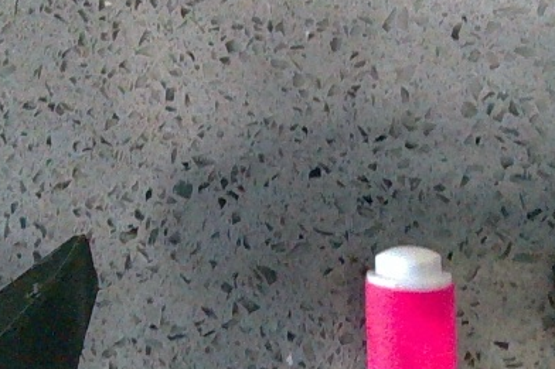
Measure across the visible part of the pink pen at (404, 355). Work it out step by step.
Real size ≈ 1.4 cm
Edge pixels: (367, 356), (456, 354)
Size in the image = √((456 − 367)² + (356 − 354)²) = 89 px
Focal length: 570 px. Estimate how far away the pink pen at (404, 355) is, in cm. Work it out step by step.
Distance = focal length × real size ÷ size in the image = 570 × 1.4 ÷ 89 = 9.0 cm
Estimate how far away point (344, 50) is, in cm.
10.6
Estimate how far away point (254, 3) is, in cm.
10.9
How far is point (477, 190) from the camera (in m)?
0.10
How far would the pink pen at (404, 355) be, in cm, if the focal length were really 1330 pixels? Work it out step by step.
Distance = focal length × real size ÷ size in the image = 1330 × 1.4 ÷ 89 = 20.9 cm
